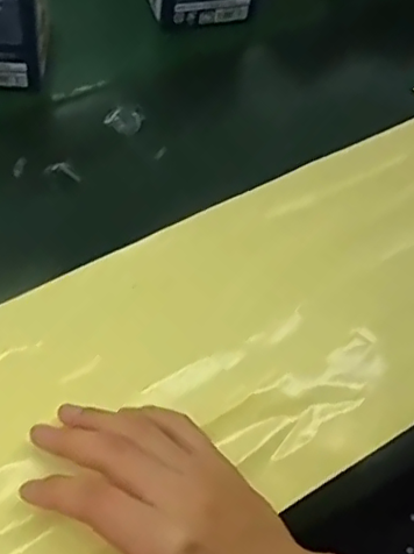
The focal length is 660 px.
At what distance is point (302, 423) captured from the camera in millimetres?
358

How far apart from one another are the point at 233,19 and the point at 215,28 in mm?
16

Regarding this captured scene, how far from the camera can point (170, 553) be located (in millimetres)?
273

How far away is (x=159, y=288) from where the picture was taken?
402 mm

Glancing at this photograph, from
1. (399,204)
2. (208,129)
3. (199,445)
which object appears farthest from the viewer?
(208,129)

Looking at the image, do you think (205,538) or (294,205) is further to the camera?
(294,205)

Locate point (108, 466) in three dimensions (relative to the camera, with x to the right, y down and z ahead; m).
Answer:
(-0.044, 0.082, 0.297)

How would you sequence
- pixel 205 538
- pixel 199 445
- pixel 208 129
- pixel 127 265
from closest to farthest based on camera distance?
1. pixel 205 538
2. pixel 199 445
3. pixel 127 265
4. pixel 208 129

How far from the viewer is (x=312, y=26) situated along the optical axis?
55.9cm

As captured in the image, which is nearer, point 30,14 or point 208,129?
point 30,14

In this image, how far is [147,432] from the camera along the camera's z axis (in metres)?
0.315

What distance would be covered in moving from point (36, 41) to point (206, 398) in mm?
256

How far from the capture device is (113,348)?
1.251ft

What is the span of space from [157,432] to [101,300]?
9.6cm

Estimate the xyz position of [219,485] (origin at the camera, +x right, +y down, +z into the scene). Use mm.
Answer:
(4, 92, 306)

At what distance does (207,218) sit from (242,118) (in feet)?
0.526

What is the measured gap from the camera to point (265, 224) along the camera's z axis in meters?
0.424

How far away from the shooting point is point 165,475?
0.300 metres

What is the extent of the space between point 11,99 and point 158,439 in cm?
27.3

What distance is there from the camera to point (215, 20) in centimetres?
51.7

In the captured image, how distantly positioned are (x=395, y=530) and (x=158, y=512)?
8.96 inches

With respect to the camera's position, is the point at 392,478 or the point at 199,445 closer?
the point at 199,445

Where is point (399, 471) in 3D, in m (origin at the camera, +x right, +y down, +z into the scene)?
(0.121, 0.122, 0.450)
